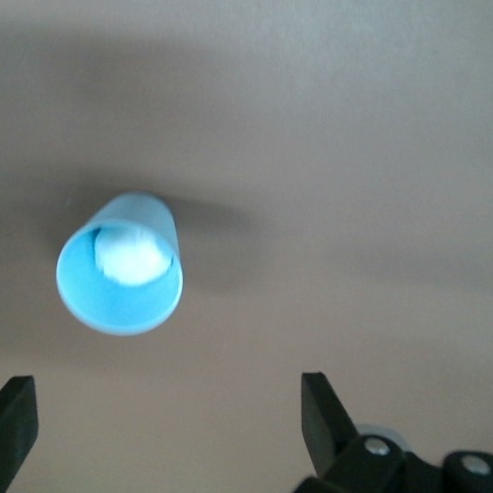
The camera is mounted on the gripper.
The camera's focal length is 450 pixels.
distance from fingertips to the blue cup at column 118, row 309?
(A) 7.2 centimeters
(B) 32.0 centimeters
(C) 15.1 centimeters
C
